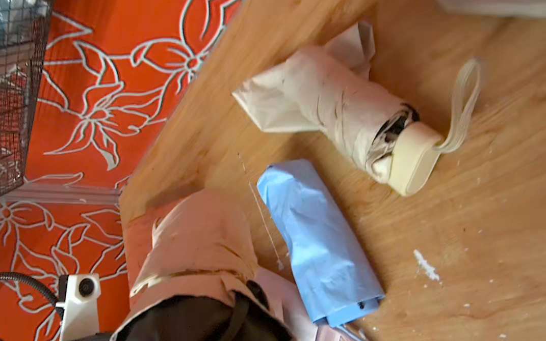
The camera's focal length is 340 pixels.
Question: Estimate depth: the point at (431, 277). Tell me briefly.
Answer: Relative to the camera, the point at (431, 277) sits at a depth of 309 mm.

Question: How far is the point at (365, 29) from me, looking through this camera? Tell me briefly.
Answer: The point at (365, 29) has a depth from the camera of 375 mm.

Question: So is the point at (62, 97) further from the camera than 400 mm, would you say?
Answer: Yep

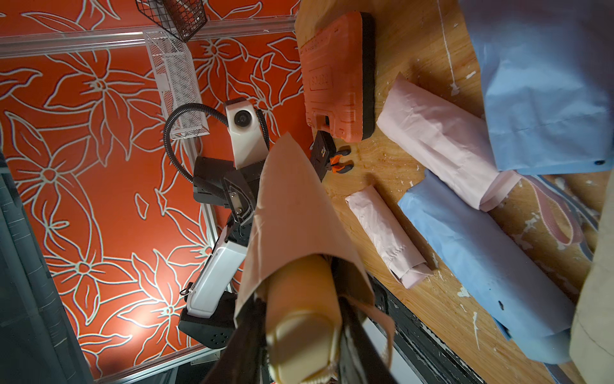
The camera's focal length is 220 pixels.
Question: Estimate depth: the point at (537, 299). Tell me briefly.
Answer: Relative to the camera, the point at (537, 299) sits at a depth of 172 mm.

Question: How far is the point at (414, 137) from me, looking through this camera? Tell me briefly.
Answer: The point at (414, 137) has a depth from the camera of 250 mm.

Question: So is the point at (268, 81) further from the camera than 450 mm, would you say?
Answer: Yep

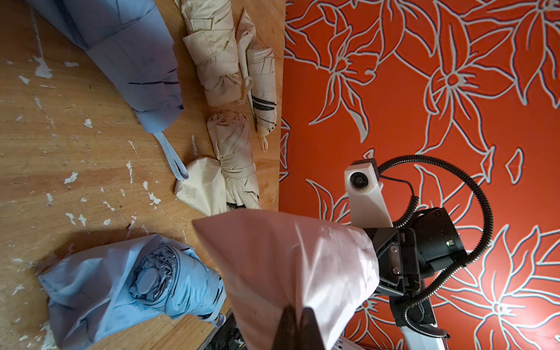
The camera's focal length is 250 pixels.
Question: Estimate depth: the point at (414, 246). Tell me briefly.
Answer: Relative to the camera, the point at (414, 246) sits at a depth of 288 mm.

Question: How far is the point at (461, 340) from me, looking through this camera? Tell me briefly.
Answer: The point at (461, 340) has a depth from the camera of 670 mm.

Question: So is the point at (468, 67) further from the camera than 1000 mm, would you say?
Answer: Nope

